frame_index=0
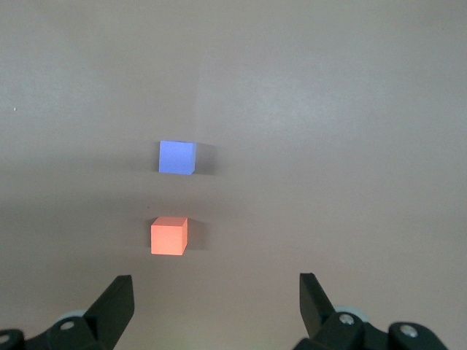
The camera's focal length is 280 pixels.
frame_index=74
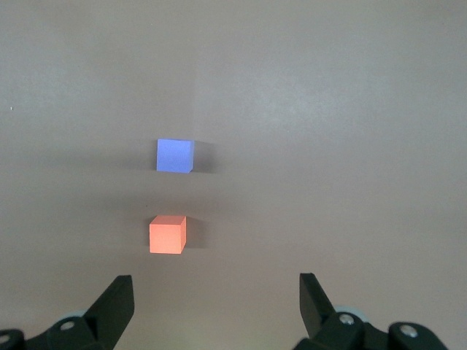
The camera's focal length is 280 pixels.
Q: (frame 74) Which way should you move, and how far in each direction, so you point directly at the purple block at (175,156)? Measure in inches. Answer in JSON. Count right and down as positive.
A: {"right_in": -3.8, "down_in": -2.1}
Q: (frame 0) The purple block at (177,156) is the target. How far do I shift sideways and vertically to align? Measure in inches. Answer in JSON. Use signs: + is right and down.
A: {"right_in": -3.7, "down_in": -2.1}
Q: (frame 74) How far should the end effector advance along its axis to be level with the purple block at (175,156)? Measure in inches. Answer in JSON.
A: {"value_in": 14.7}
